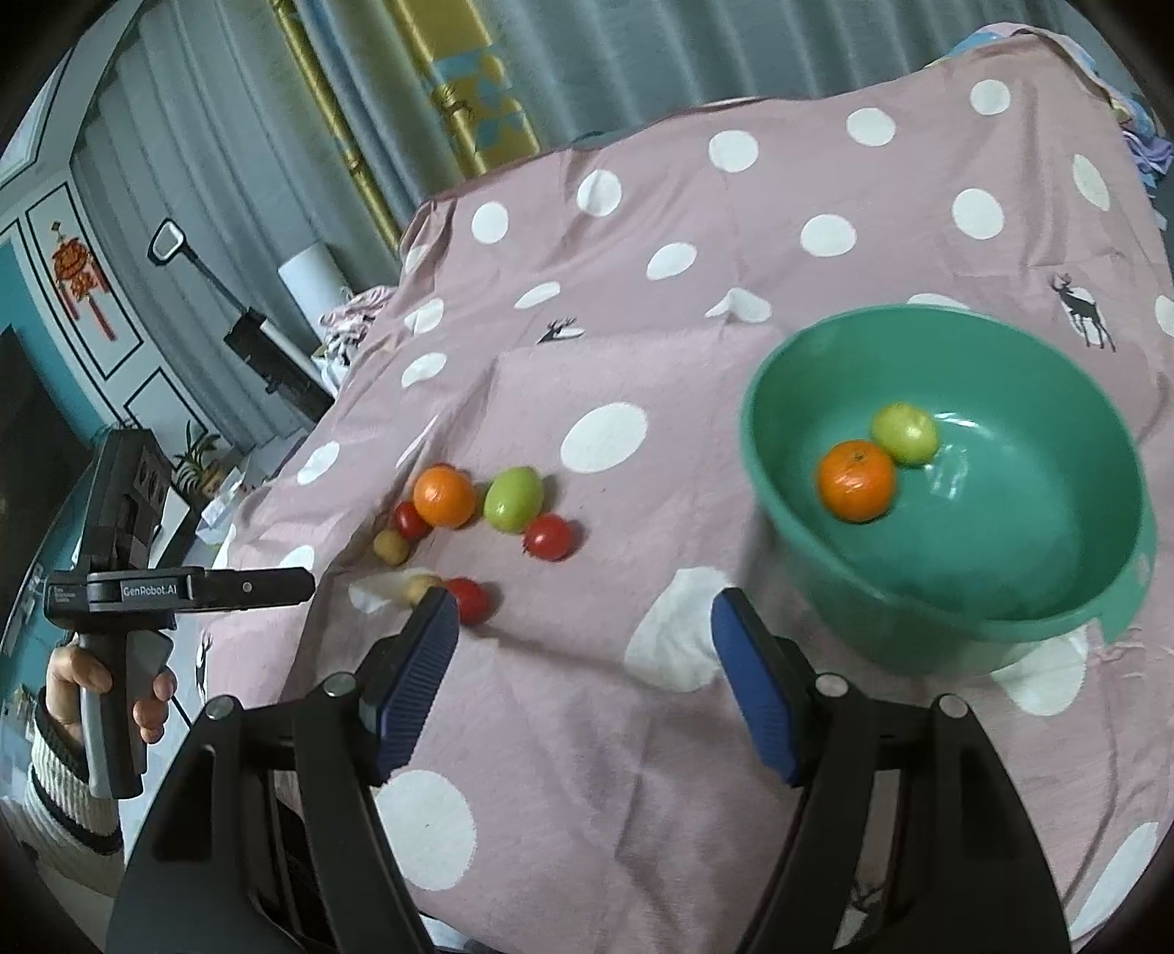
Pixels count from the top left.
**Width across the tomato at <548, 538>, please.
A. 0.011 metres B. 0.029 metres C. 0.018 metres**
B

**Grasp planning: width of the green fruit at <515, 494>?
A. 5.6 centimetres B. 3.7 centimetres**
B

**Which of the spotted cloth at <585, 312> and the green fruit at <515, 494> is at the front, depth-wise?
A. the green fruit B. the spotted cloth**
A

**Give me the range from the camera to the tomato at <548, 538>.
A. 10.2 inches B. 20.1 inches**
A

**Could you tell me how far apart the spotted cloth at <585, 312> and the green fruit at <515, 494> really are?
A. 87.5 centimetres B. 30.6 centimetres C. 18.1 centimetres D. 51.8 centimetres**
B

